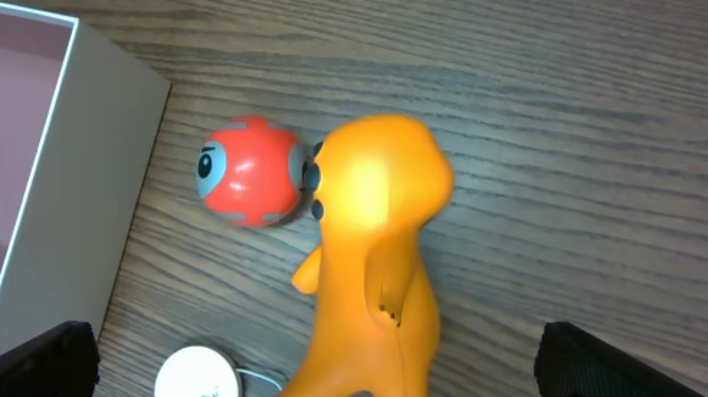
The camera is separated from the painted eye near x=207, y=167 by 22 cm.
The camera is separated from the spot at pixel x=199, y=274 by 27 cm.
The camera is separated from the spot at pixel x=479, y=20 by 27 cm.
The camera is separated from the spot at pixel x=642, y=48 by 27 cm.
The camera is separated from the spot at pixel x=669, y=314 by 25 cm.
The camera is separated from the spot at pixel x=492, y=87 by 27 cm.
